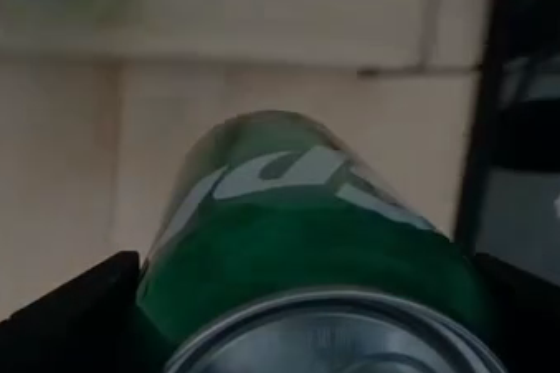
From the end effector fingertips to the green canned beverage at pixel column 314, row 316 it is 0.04 meters.
